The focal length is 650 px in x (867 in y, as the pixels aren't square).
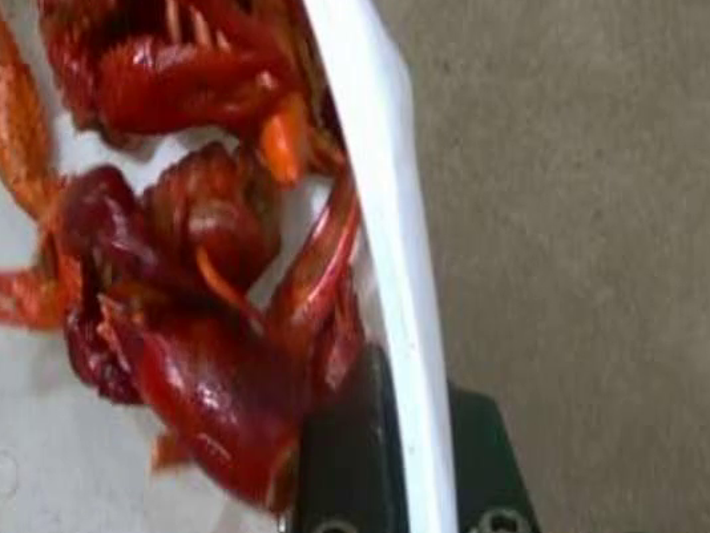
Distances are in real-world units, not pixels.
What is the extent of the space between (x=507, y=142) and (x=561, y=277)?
134mm

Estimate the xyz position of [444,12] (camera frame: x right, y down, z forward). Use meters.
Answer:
(0.110, -0.234, 0.822)

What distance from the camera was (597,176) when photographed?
2.310 feet

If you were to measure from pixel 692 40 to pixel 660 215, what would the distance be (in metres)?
0.129

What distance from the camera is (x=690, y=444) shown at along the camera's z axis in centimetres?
66.0

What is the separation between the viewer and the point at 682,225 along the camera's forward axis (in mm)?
658

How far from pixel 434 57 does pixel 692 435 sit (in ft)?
1.442

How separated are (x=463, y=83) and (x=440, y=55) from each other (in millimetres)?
43

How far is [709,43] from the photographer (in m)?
0.643

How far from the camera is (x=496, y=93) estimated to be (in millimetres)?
777

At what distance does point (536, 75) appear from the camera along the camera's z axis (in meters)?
0.752

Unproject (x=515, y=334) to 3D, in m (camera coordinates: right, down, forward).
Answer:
(0.187, 0.061, 0.762)

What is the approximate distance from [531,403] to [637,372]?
118 mm

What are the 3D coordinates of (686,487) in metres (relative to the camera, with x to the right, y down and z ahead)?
(0.343, 0.172, 0.665)

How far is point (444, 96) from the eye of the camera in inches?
32.40

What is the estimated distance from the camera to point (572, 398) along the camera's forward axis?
0.726m

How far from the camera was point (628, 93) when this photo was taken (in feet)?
2.241
